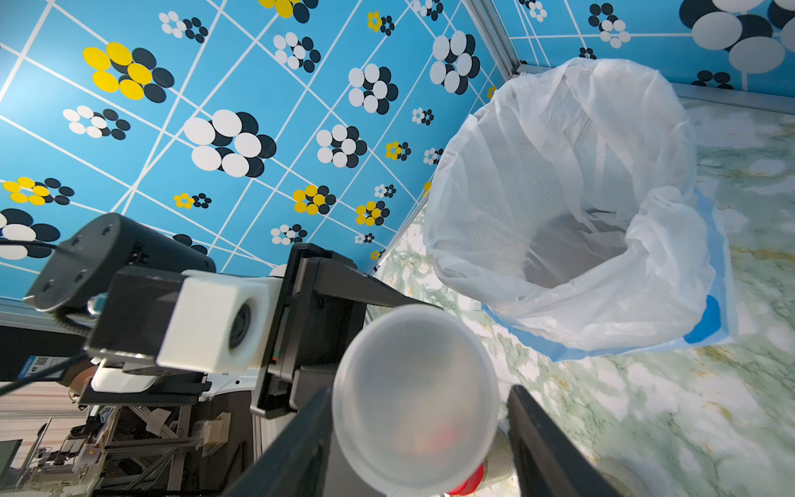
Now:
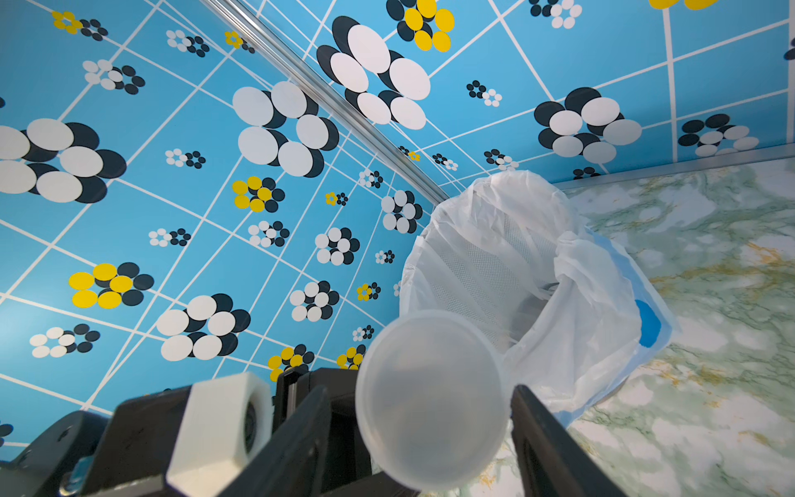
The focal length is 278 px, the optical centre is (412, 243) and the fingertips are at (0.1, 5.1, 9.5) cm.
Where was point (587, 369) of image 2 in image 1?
[603, 322]
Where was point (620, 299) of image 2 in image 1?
[687, 284]
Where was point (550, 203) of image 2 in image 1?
[666, 136]
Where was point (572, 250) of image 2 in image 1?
[667, 215]
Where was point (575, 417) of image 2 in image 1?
[569, 353]
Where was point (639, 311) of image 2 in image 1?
[705, 307]
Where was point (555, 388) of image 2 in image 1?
[561, 323]
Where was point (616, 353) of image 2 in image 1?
[644, 324]
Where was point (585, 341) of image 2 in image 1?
[617, 299]
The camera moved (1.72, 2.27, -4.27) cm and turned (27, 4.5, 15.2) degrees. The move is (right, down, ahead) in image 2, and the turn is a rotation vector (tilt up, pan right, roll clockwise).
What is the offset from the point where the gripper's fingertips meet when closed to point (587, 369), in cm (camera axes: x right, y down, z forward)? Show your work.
Match in image 1: (603, 322)
Lens distortion: small
With the camera's turn undone = (603, 322) rotated by (-27, -4.5, -15.2) degrees = (647, 418)
Disparity in x = 647 - 587 = 60 px
Pixels from centre = 647 - 412 = 235 px
Depth = (focal length × move right - pixels from centre × move ahead) / disparity = (278 × 1.72 - 235 × (-4.27)) / 60 = (478.16 - (-1003.45)) / 60 = 1481.61 / 60 = 24.7 cm
Right of the camera ≈ 15.5 cm
Down from the camera ≈ 10.5 cm
Offset = (right, down, depth) - fingertips = (15.5, 10.5, 24.7) - (0.1, 5.1, 9.5) = (15.4, 5.4, 15.2) cm
Between the fingers? no
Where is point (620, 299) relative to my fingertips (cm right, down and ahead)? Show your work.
Match in image 1: (687, 284)
Lens distortion: small
With the camera's turn undone = (687, 284) rotated by (-27, -4.5, -15.2) degrees = (696, 345)
Disparity in x = 696 - 620 = 76 px
Pixels from centre = 696 - 412 = 284 px
Depth = (focal length × move right - pixels from centre × move ahead) / disparity = (278 × 1.72 - 284 × (-4.27)) / 76 = (478.16 - (-1212.68)) / 76 = 1690.84 / 76 = 22.2 cm
Right of the camera ≈ 16.5 cm
Down from the camera ≈ 4.2 cm
Offset = (right, down, depth) - fingertips = (16.5, 4.2, 22.2) - (0.1, 5.1, 9.5) = (16.4, -0.9, 12.7) cm
Between the fingers? no
